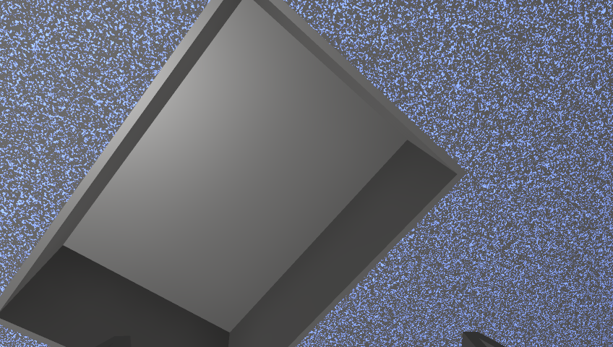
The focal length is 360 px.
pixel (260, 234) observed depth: 0.257 metres
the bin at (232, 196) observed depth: 0.244 metres
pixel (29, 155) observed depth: 0.221 metres
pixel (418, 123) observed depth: 0.246 metres
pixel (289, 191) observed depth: 0.248 metres
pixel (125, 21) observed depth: 0.202 metres
